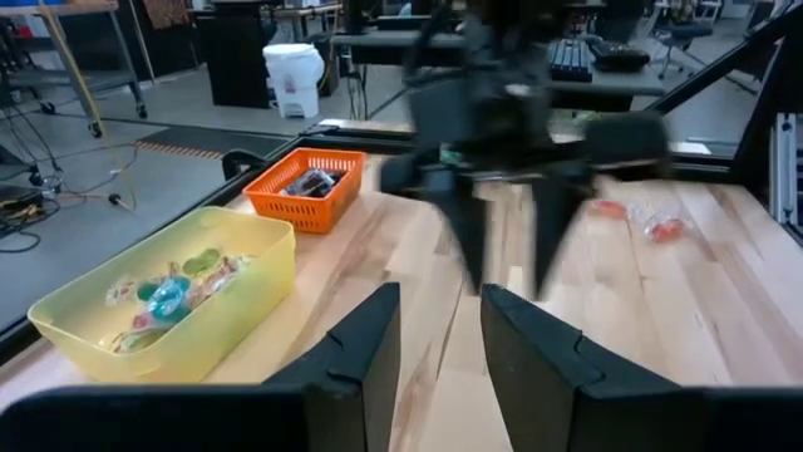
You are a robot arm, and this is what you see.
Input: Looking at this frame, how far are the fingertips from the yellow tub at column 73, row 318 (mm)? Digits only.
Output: 365
